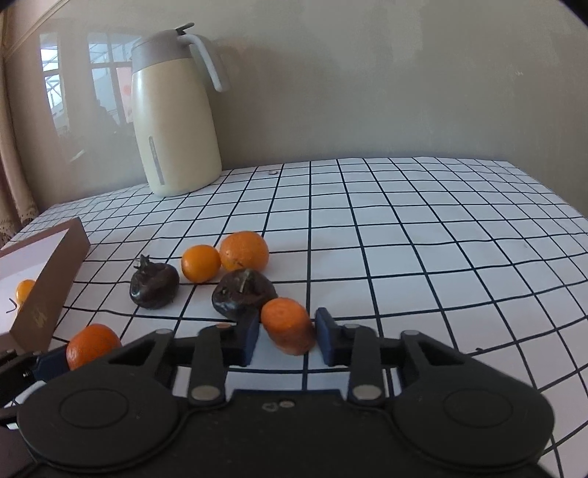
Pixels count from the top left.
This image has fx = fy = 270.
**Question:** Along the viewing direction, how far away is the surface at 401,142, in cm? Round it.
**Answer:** Roughly 45 cm.

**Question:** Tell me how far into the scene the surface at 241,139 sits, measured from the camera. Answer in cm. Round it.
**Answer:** That's 47 cm.

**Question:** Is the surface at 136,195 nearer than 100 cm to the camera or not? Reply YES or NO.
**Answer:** YES

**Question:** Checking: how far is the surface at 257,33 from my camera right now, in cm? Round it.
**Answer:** That's 36 cm.

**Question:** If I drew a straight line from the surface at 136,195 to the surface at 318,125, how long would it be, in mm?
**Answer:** I get 358 mm.

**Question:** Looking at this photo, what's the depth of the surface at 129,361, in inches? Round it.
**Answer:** Maybe 3 in.

